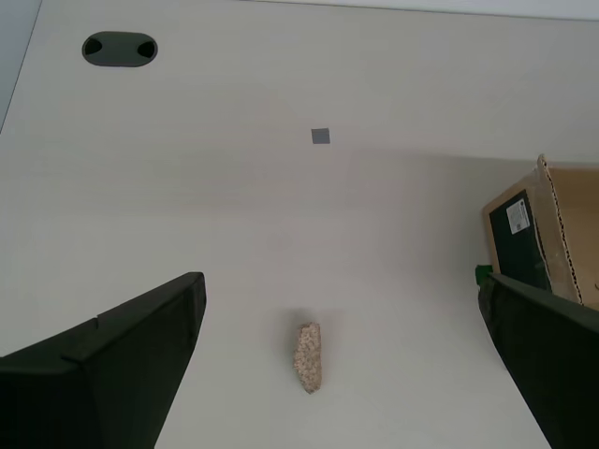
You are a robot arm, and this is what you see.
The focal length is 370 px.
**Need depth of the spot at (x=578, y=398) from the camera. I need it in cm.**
7.3 cm

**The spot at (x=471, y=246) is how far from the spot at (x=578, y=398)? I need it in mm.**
400 mm

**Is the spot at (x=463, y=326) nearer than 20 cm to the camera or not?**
No

